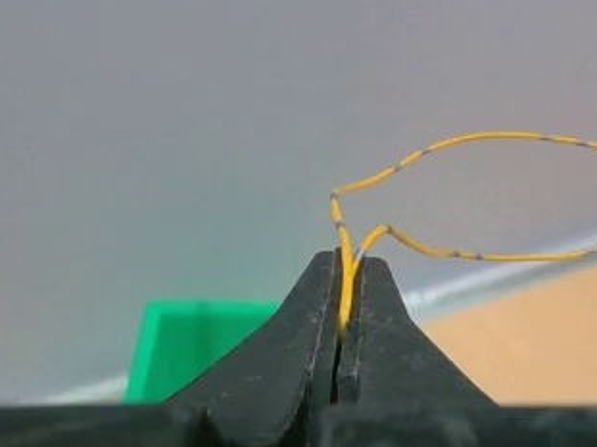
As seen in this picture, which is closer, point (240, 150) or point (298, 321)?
point (298, 321)

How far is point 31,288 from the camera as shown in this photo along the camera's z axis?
47.2 cm

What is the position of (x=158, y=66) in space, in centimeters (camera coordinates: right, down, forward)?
(-7.8, -8.9, 42.8)

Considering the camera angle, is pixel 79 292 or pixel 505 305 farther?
pixel 505 305

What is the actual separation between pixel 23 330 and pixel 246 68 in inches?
8.37

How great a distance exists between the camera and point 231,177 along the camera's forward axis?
0.488 metres

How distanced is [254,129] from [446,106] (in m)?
0.147

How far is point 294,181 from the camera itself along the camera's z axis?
1.678ft

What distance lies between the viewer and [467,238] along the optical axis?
0.618 meters

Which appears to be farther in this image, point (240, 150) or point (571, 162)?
point (571, 162)

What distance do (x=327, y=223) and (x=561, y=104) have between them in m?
0.216

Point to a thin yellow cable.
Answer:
(530, 144)

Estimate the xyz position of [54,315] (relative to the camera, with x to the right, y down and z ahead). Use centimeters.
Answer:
(-15.0, 5.7, 48.9)

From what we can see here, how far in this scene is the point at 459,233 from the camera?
0.609 m

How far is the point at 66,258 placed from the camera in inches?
18.52

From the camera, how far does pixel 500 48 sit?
52.4cm

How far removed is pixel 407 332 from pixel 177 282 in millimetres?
425

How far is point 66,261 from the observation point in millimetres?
472
